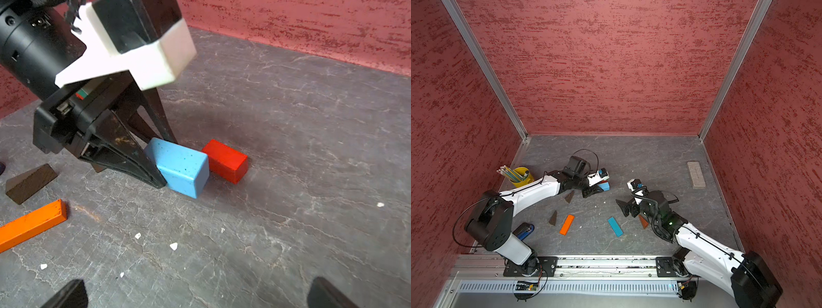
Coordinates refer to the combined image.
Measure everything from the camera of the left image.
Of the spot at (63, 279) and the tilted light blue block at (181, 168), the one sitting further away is the spot at (63, 279).
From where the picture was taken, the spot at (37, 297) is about 9.5 inches away.
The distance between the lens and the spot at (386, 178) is 11.7 inches.
